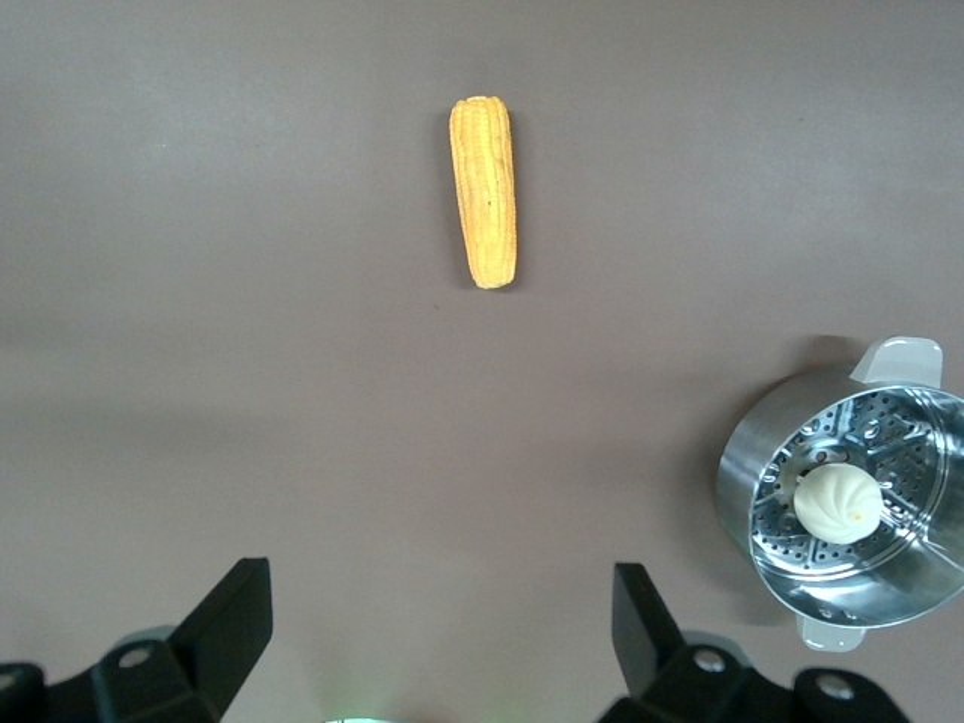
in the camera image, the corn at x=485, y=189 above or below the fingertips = above
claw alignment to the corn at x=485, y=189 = right 14 mm, up 166 mm
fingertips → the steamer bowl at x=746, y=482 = 442 mm
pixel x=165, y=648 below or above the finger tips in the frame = below
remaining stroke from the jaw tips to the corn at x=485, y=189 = 335 mm
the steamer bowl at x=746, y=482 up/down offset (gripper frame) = down 90 mm
